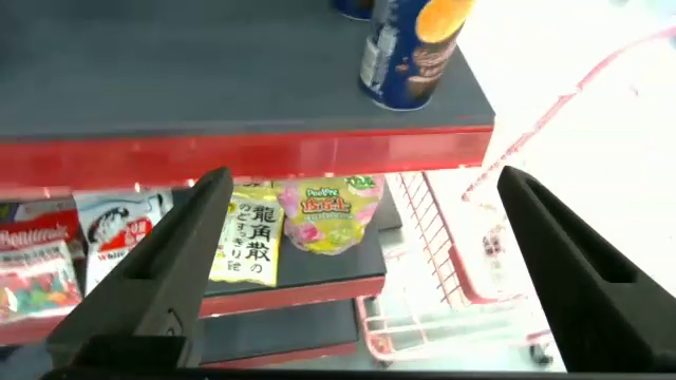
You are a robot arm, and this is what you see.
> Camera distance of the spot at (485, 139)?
30.6 cm
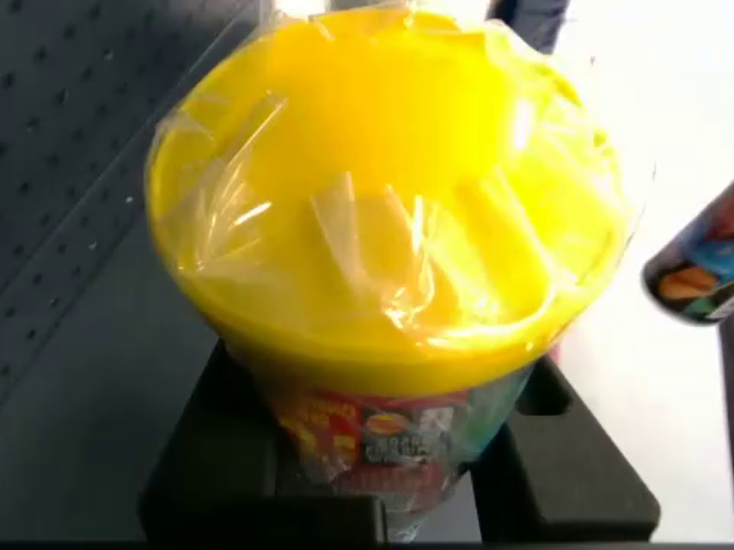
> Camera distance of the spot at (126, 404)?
27.4 cm
